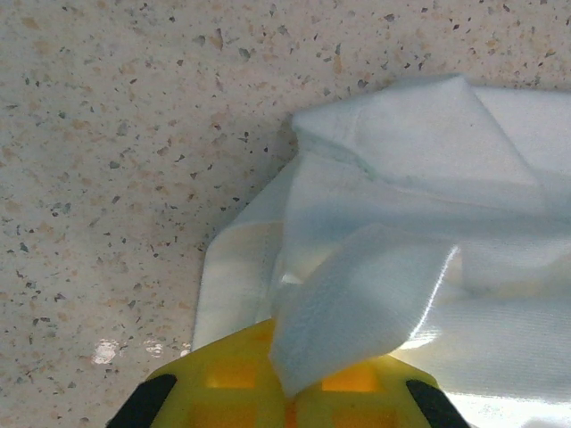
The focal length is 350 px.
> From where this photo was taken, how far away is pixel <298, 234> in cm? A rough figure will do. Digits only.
12
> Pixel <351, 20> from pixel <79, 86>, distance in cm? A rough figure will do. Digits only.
9
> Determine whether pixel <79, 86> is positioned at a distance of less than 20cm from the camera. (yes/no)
Yes
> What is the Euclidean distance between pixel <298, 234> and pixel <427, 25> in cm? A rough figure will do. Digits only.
9
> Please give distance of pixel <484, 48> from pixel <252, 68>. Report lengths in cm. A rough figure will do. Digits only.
9
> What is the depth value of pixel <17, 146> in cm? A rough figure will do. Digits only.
11
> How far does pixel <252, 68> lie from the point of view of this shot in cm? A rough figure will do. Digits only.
11
